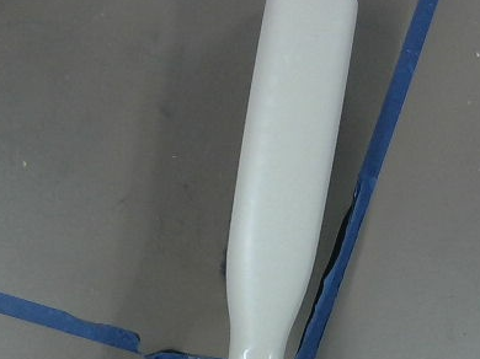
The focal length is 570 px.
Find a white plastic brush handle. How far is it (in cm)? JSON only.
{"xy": [298, 89], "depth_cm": 23.6}
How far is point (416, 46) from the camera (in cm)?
28.9
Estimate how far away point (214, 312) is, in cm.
29.1
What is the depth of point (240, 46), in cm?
27.9
